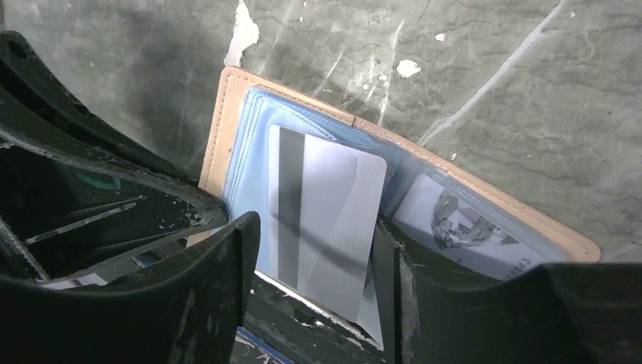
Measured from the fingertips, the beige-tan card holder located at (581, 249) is 103 mm away.
